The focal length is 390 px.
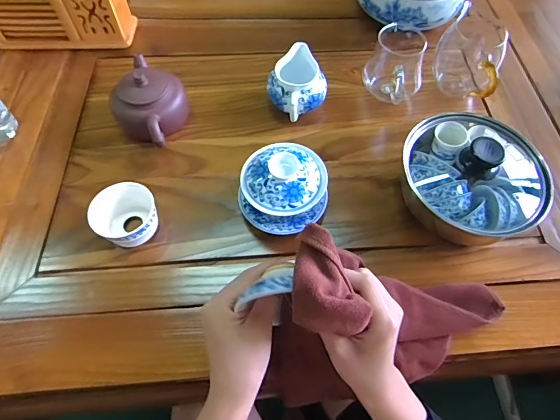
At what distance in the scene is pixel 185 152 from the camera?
521 millimetres

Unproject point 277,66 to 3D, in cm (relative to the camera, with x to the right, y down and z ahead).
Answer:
(-0.3, -19.6, 52.4)

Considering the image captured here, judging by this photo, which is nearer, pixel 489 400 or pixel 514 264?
pixel 514 264

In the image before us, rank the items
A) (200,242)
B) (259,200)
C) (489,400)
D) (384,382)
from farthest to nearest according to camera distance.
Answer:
(489,400) → (200,242) → (259,200) → (384,382)

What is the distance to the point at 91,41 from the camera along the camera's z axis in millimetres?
623

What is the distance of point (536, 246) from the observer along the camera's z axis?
0.458 metres

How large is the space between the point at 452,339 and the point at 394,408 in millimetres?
99

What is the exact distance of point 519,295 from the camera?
43.0 centimetres

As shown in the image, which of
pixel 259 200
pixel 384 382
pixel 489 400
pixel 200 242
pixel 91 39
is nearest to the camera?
pixel 384 382

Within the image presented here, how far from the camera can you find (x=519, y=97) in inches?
23.38

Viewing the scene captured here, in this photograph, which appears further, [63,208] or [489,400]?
[489,400]

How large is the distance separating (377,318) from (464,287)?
15.4 cm

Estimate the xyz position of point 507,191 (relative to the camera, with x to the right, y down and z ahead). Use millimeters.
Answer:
(258, -21, 426)

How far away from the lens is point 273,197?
0.419 meters

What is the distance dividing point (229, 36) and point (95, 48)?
209mm

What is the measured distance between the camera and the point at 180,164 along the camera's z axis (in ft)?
1.685

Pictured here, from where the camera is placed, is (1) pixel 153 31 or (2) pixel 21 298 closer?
(2) pixel 21 298

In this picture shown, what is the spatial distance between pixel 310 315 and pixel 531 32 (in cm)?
71.8

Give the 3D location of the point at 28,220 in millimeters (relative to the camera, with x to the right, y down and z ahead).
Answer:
(-288, 10, 480)

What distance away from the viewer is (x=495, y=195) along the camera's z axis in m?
0.415

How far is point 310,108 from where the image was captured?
20.81 inches

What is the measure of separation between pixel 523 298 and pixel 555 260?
0.243 feet

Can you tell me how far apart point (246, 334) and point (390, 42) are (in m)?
0.437
